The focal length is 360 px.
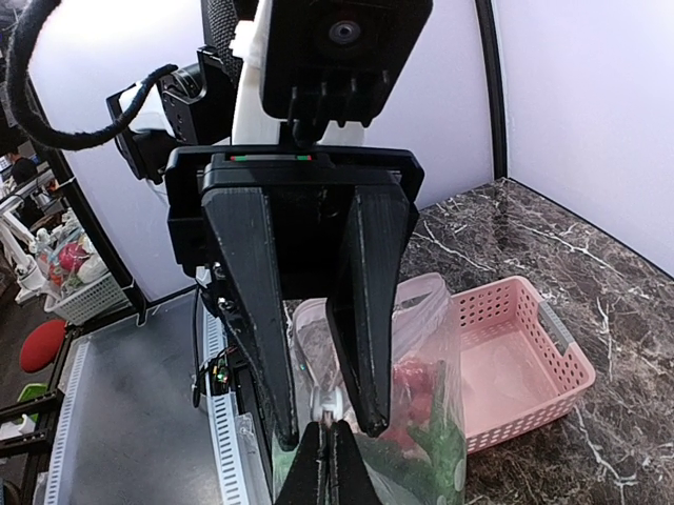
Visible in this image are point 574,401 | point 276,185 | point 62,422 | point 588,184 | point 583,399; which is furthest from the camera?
point 588,184

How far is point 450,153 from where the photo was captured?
86.6 centimetres

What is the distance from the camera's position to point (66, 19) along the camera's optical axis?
46.5cm

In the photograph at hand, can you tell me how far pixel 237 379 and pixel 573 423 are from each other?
51.2cm

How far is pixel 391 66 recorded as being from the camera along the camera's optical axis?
0.082 metres

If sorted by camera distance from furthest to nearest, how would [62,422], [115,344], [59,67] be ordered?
[115,344] > [62,422] > [59,67]

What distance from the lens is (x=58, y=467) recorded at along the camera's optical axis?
1.494 ft

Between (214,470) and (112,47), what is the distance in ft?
2.475

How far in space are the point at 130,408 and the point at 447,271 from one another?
2.119 feet

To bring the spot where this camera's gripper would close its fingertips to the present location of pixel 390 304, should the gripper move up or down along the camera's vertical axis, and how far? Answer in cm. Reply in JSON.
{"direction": "up", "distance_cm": 3.6}

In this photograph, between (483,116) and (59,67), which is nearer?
(59,67)

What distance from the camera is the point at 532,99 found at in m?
0.705

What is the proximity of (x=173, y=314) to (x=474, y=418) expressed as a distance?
64.8 cm

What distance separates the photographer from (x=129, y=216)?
708mm

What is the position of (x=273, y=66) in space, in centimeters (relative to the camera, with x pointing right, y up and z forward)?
(-1.3, 4.6, 8.0)

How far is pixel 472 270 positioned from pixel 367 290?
589 millimetres

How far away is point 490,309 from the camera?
506mm

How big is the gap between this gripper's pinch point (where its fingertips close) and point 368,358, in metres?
0.026

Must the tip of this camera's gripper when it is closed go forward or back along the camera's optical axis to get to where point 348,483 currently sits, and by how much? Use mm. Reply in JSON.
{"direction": "back", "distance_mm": 30}

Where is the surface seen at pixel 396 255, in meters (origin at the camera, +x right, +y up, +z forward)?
(0.022, -0.001, 0.113)

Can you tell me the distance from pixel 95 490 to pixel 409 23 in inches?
27.06

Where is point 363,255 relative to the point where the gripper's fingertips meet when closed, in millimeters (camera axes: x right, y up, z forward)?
(11, 51, 18)

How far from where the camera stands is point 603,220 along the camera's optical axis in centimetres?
62.1

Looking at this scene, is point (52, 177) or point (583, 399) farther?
point (52, 177)

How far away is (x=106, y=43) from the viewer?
0.522 metres

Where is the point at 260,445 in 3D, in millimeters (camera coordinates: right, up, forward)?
(-94, -271, 454)

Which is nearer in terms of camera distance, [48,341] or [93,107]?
[93,107]
